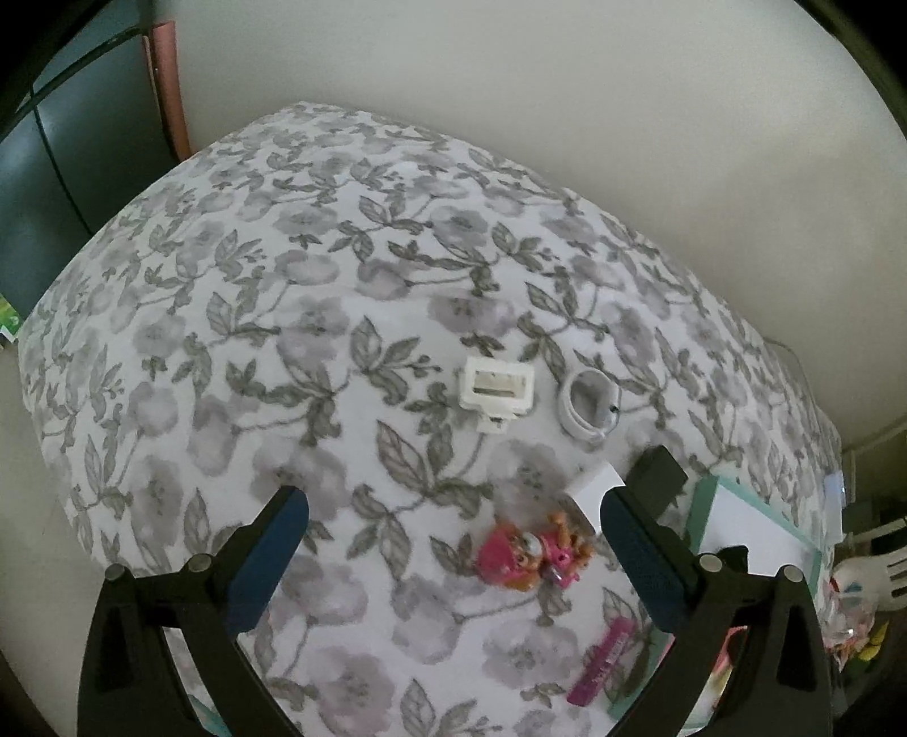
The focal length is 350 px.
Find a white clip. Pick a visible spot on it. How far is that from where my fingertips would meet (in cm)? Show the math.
Where the fingertips would meet: at (451, 480), depth ≈ 13.1 cm
White clip: at (499, 390), depth ≈ 24.5 cm
Ahead = object depth − fingertip depth = 24.5 − 13.1 = 11.4 cm
Right of the fingertips ≈ 3.3 cm
Down from the fingertips ≈ -3.4 cm
Distance = √(ahead² + right² + down²) = √(11.4² + 3.3² + (-3.4)²) = 12.3 cm
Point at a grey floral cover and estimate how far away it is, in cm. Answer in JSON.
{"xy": [282, 313], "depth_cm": 27.1}
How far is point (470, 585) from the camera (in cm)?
20.8
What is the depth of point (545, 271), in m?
0.334
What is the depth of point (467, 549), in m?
0.219
